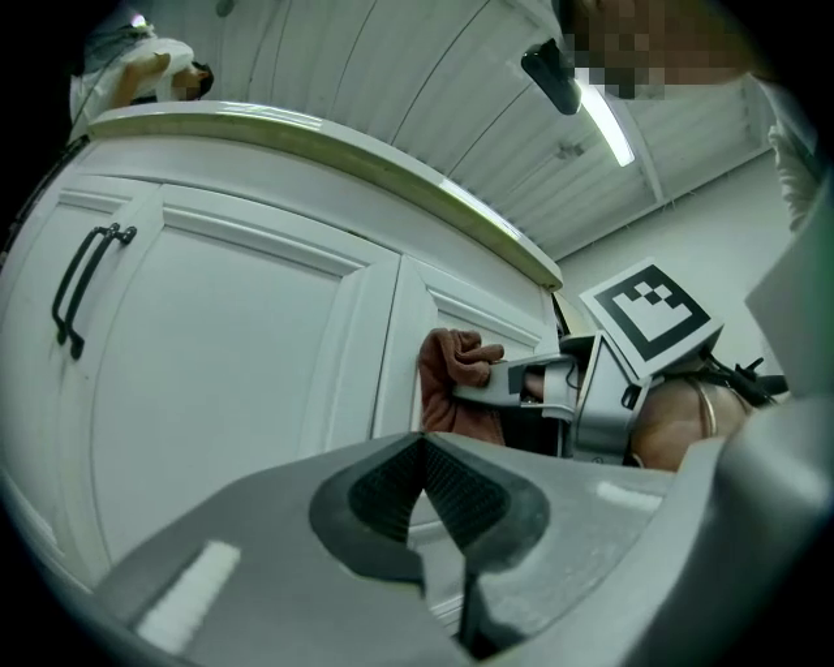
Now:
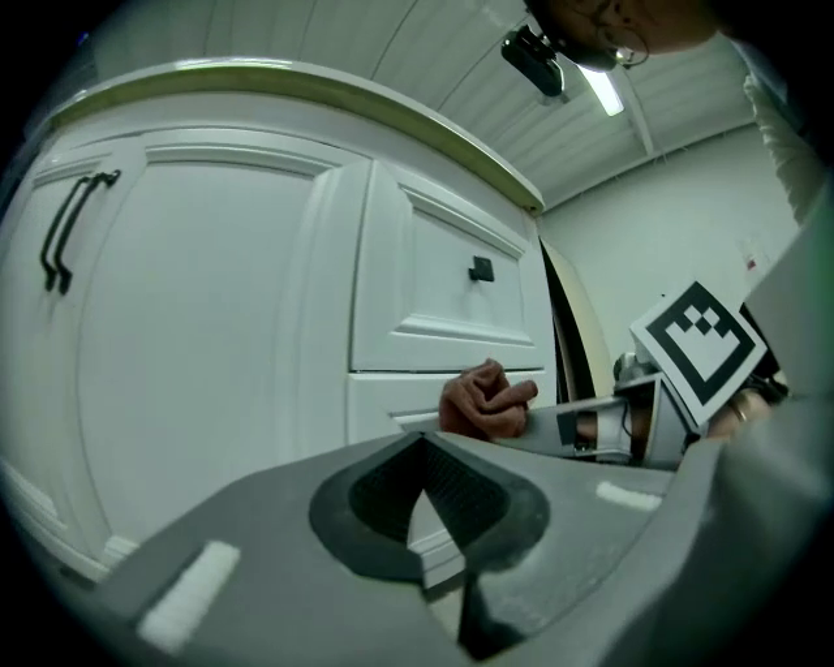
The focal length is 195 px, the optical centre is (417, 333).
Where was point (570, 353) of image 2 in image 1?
hidden
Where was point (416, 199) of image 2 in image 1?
[442, 302]
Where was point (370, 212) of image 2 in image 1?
[397, 323]
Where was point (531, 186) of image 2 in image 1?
[551, 265]
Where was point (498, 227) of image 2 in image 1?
[517, 316]
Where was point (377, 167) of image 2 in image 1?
[405, 265]
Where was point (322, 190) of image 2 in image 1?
[351, 295]
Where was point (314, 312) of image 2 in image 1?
[340, 435]
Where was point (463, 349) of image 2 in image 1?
hidden
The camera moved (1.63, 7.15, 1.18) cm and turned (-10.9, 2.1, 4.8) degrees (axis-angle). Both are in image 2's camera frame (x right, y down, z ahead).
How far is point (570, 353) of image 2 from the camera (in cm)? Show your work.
In image 1: hidden, so can't triangulate
Estimated depth ≈ 146.7 cm
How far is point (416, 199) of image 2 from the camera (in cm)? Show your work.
In image 1: (442, 302)
Lens distortion: too large to triangulate
Estimated depth ≈ 19.6 cm
